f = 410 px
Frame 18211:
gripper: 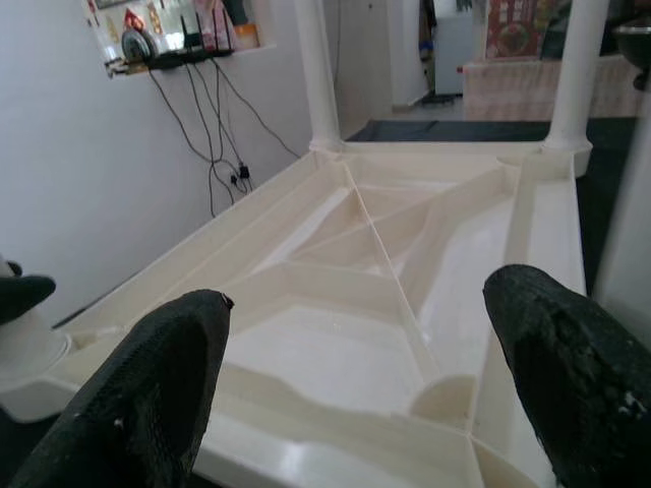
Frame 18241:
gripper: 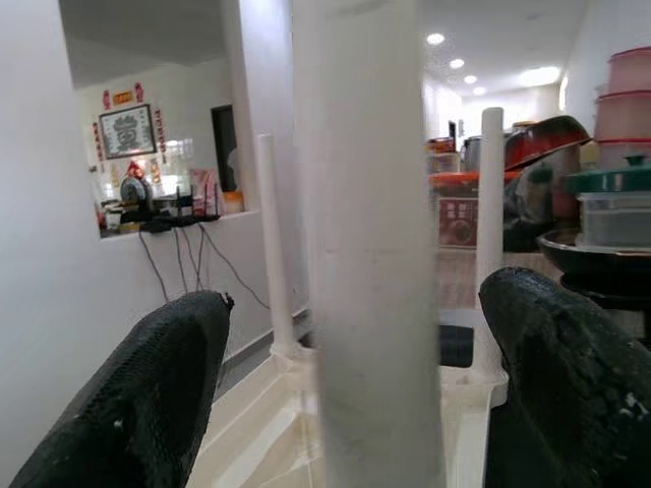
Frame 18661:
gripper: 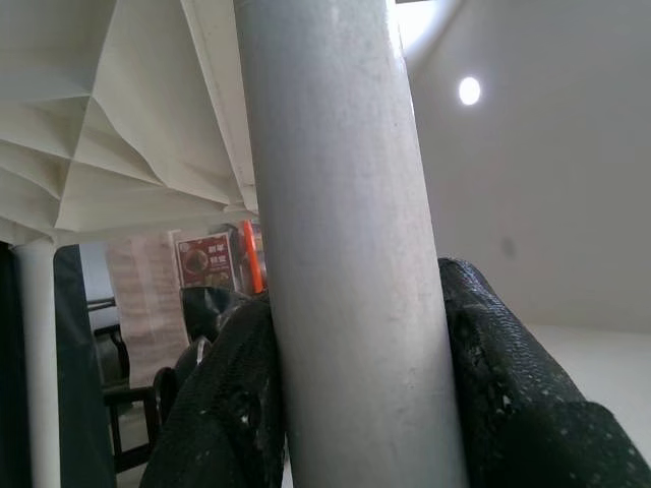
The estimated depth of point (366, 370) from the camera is 6.7cm.
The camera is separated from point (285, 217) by 7.1cm.
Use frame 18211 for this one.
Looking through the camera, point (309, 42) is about 57.2cm away.
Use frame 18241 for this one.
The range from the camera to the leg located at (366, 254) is 9.1cm.
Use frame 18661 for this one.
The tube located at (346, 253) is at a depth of 6.8cm.
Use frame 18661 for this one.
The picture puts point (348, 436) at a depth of 6.6cm.
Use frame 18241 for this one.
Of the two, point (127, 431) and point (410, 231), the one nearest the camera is point (127, 431).
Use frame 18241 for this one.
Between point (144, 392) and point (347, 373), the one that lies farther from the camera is point (347, 373).
